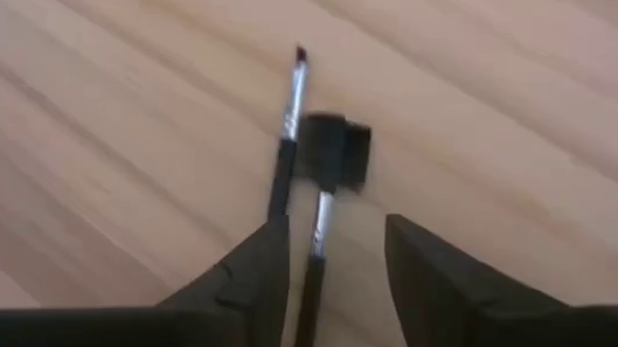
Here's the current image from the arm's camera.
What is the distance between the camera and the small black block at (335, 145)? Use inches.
5.2
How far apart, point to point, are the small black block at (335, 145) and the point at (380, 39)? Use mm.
50
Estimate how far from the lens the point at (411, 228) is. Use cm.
9.6
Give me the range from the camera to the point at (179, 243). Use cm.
12.7
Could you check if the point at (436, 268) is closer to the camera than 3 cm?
no
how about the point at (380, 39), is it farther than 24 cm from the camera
no
